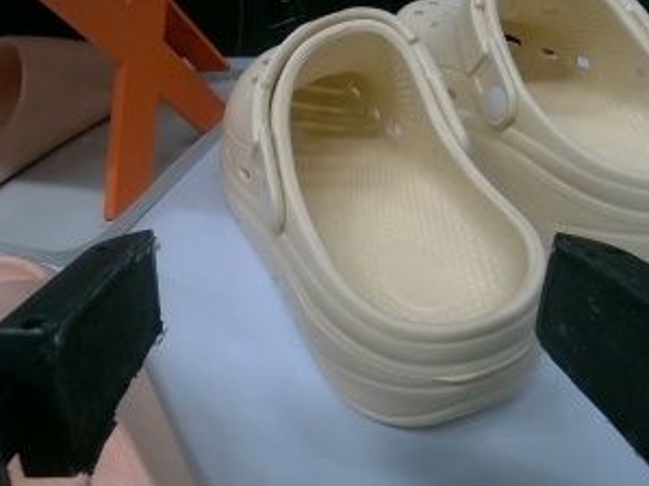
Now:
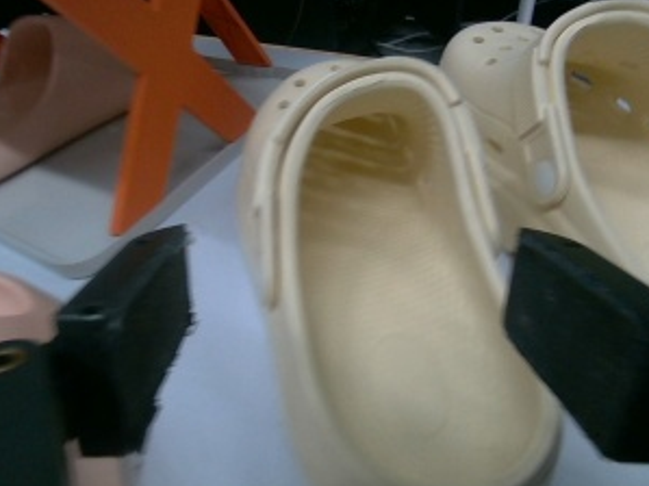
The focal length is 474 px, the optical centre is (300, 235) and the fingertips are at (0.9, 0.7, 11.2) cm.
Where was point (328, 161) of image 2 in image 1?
[302, 130]
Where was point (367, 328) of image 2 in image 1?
[367, 242]
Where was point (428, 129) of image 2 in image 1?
[392, 70]
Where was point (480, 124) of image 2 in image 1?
[437, 61]
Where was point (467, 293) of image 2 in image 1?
[450, 198]
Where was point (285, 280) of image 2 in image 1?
[291, 199]
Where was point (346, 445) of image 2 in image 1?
[370, 306]
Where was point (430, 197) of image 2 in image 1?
[401, 137]
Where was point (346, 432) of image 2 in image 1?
[369, 297]
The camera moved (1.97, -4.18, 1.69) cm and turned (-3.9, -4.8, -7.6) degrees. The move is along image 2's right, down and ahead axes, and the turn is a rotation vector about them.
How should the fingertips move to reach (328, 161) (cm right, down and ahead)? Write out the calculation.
In image 1: (302, 130)
Lens distortion: small
Corrected for the turn = (302, 130) rotated by (3.9, 4.8, 7.6) degrees = (358, 99)
Shift in y = 99 - 161 = -62 px
Pixels from centre = 99 - 235 = -136 px
Depth = (focal length · move down - pixels from centre · move ahead) / shift = (474 · (-4.18) - (-136) · 1.69) / (-62) = (-1981.32 - (-229.84)) / (-62) = -1751.48 / (-62) = 28.2 cm
Right of the camera = (x - centre x) · depth / focal length = (328 - 300) · 28.2 / 474 = 1.7 cm
Down from the camera = (y - centre y) · depth / focal length = (161 - 235) · 28.2 / 474 = -4.4 cm
From the fingertips = (right, down, depth) - fingertips = (1.7, -4.4, 28.2) - (0.9, 0.7, 11.2) = (0.8, -5.1, 17.0) cm
Between the fingers? no
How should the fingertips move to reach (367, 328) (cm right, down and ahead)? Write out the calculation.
In image 1: (367, 242)
Lens distortion: small
Corrected for the turn = (367, 242) rotated by (3.9, 4.8, 7.6) degrees = (409, 221)
Shift in y = 221 - 328 = -107 px
Pixels from centre = 221 - 235 = -14 px
Depth = (focal length · move down - pixels from centre · move ahead) / shift = (474 · (-4.18) - (-14) · 1.69) / (-107) = (-1981.32 - (-23.66)) / (-107) = -1957.66 / (-107) = 18.3 cm
Right of the camera = (x - centre x) · depth / focal length = (367 - 300) · 18.3 / 474 = 2.6 cm
Down from the camera = (y - centre y) · depth / focal length = (328 - 235) · 18.3 / 474 = 3.6 cm
From the fingertips = (right, down, depth) - fingertips = (2.6, 3.6, 18.3) - (0.9, 0.7, 11.2) = (1.7, 2.9, 7.1) cm
Between the fingers? no
